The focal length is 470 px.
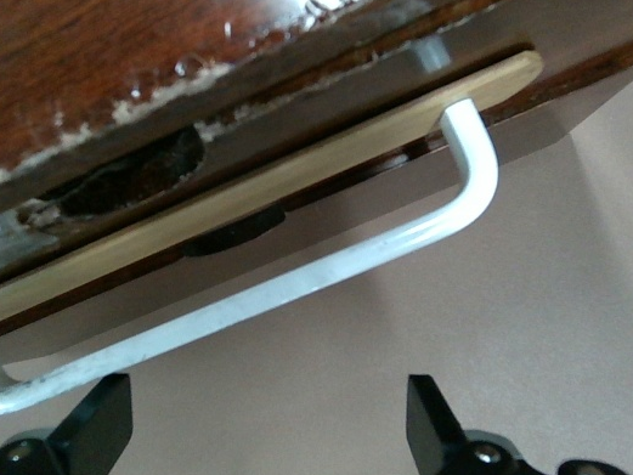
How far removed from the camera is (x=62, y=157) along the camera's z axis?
78 mm

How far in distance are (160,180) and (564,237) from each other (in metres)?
0.24

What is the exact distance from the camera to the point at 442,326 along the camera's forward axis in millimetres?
267

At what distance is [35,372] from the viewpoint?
29.8 cm

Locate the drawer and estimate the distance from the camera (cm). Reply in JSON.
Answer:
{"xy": [222, 211], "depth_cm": 13.3}

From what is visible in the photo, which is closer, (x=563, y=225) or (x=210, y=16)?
(x=210, y=16)

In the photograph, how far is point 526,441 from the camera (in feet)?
0.84

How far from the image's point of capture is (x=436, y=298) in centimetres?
26.9

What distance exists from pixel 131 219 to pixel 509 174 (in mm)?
222

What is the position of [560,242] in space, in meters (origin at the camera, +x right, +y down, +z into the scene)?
(0.134, 0.003, 0.264)

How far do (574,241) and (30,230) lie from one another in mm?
261

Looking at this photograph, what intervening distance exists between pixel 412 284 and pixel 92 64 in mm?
223

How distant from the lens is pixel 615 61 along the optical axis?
159 mm

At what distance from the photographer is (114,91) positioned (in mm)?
76

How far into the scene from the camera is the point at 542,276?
0.863 ft

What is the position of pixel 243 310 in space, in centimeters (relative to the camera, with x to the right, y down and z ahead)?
(-2.0, 1.9, 12.6)

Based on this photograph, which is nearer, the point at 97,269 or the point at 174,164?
the point at 174,164

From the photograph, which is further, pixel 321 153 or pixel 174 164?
pixel 321 153
